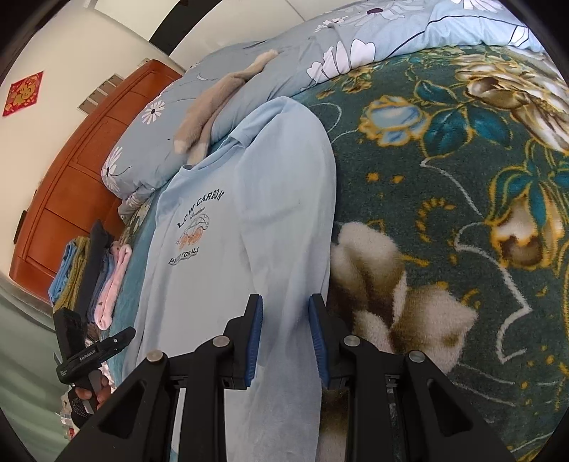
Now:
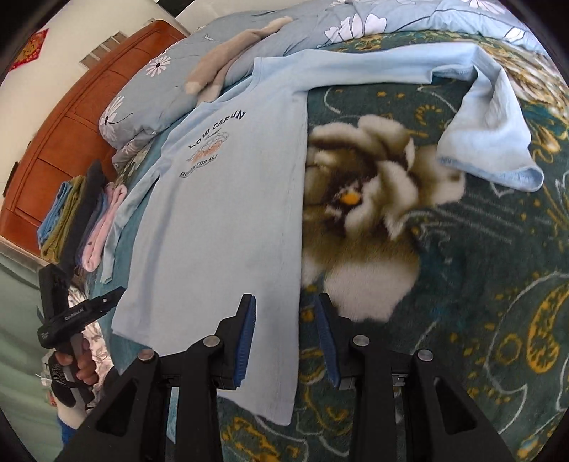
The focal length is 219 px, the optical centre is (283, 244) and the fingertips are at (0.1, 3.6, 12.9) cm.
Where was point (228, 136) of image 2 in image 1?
[209, 222]
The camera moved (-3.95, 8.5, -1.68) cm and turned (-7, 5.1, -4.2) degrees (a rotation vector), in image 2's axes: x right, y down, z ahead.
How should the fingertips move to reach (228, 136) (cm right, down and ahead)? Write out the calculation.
Match in image 1: (209, 222)
Lens distortion: too large to triangulate
Depth ≈ 27.2 cm
Right of the camera ≈ -7.7 cm
Down from the camera ≈ -15.1 cm
From the fingertips = (right, down, depth) - fingertips = (-7.7, -15.1, 27.2) - (0.1, 3.6, 12.9) = (-7.8, -18.7, 14.3) cm
Between the fingers? no
